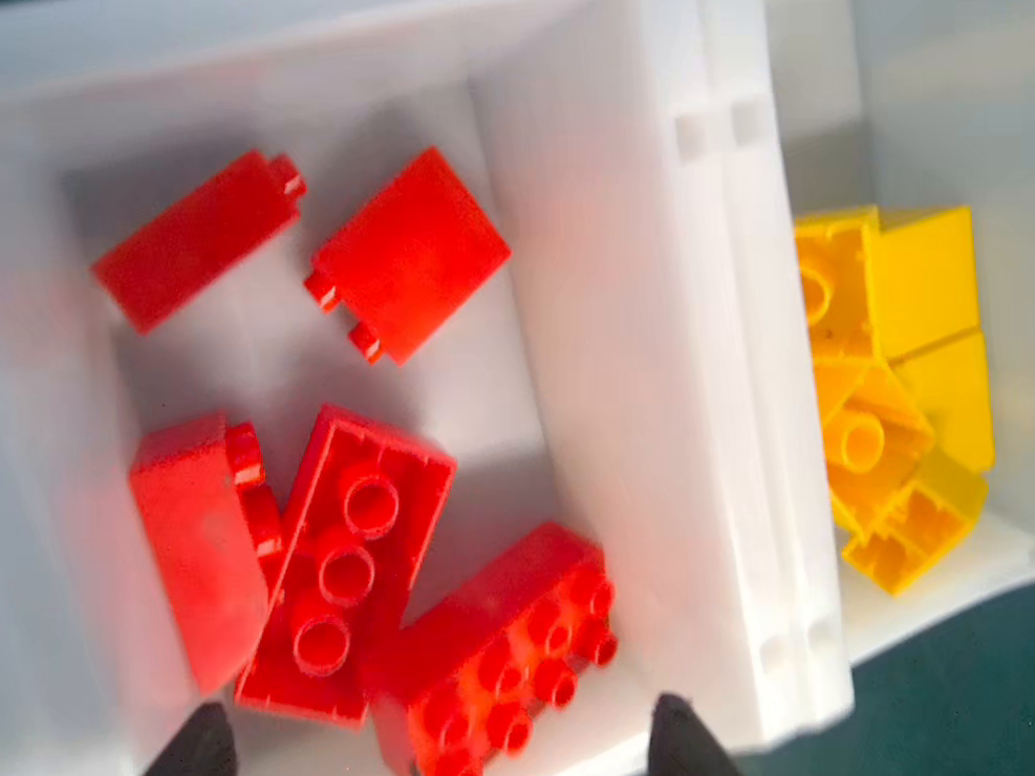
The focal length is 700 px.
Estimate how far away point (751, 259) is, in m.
0.119
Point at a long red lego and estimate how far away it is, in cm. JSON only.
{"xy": [371, 486], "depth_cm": 16.7}
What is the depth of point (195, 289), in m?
0.145
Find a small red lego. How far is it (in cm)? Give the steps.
Pixel: (421, 245)
Endpoints: (354, 313), (473, 197)
Size in pixels = sqrt((473 - 354)^2 + (313 - 197)^2) = 166 px
True size: about 3.8 cm
Distance = focal length * true size / size in pixels = 700 * 3.8 / 166 = 16.0 cm
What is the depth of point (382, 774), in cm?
17.9
